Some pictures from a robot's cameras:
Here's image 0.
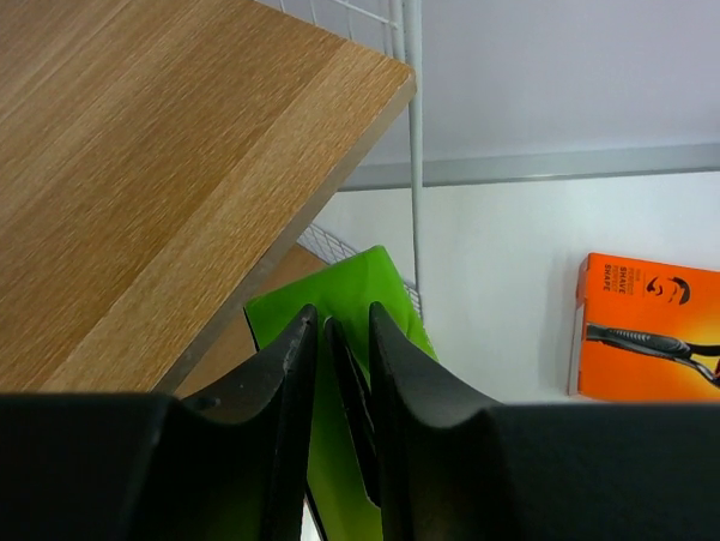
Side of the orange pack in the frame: right.
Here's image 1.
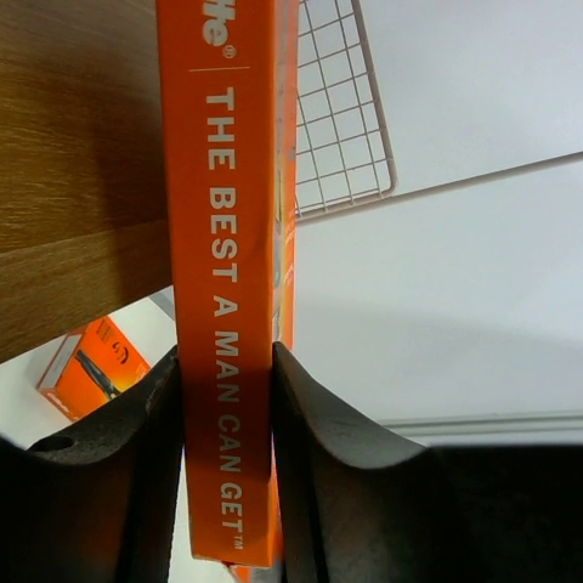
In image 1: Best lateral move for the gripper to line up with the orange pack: left.
